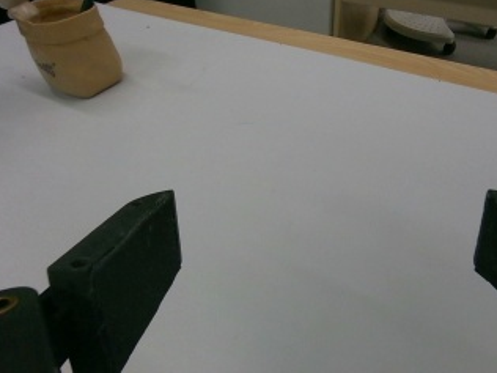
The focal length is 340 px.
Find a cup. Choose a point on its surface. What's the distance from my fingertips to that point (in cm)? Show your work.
Where the fingertips would meet: pixel (323, 203), depth ≈ 11.2 cm
Cup: pixel (68, 41), depth ≈ 31.6 cm
Ahead = object depth - fingertip depth = 31.6 - 11.2 = 20.4 cm
Right of the fingertips ≈ -22.2 cm
Down from the fingertips ≈ -13.9 cm
Distance = sqrt(ahead^2 + right^2 + down^2) = sqrt(20.4^2 + (-22.2)^2 + (-13.9)^2) = 33.2 cm
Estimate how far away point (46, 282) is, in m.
0.207
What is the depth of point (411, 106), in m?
0.334
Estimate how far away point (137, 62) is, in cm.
41.2
